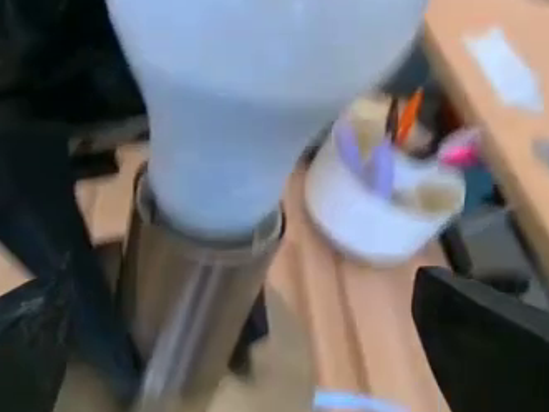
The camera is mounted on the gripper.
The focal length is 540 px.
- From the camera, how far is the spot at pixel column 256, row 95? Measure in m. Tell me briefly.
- 0.094 metres from the camera.
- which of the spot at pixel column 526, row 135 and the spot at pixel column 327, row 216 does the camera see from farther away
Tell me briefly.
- The spot at pixel column 526, row 135 is further away.
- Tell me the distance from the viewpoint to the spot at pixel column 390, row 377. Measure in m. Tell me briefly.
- Roughly 0.512 metres.
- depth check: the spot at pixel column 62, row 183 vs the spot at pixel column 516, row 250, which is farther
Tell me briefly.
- The spot at pixel column 516, row 250, it's more distant.
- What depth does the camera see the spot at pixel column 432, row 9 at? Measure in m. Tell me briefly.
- Estimated at 1.016 metres.
